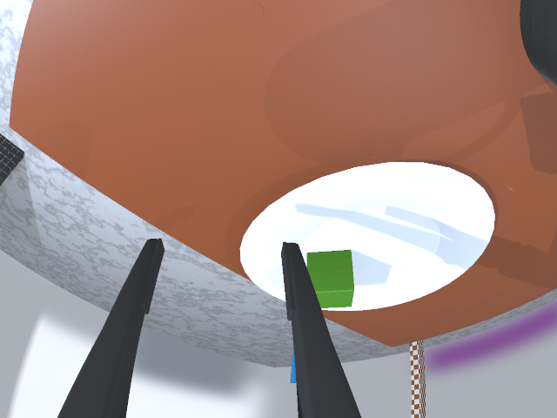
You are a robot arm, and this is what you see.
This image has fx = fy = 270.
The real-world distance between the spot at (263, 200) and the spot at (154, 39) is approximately 13 cm.
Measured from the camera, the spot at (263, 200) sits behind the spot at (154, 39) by 9 cm.
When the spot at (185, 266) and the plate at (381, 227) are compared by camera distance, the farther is the spot at (185, 266).
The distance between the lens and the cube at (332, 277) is 21 cm.
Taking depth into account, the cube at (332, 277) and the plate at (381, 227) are 6 cm apart.
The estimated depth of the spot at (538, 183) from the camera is 15 cm.
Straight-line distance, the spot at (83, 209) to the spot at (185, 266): 78 cm.
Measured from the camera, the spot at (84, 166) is 17 cm away.
